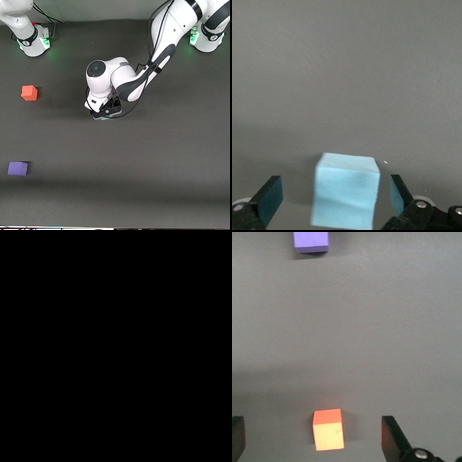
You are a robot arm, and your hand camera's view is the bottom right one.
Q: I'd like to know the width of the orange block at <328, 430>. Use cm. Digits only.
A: 6.6
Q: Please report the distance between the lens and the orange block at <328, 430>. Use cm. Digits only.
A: 49.7
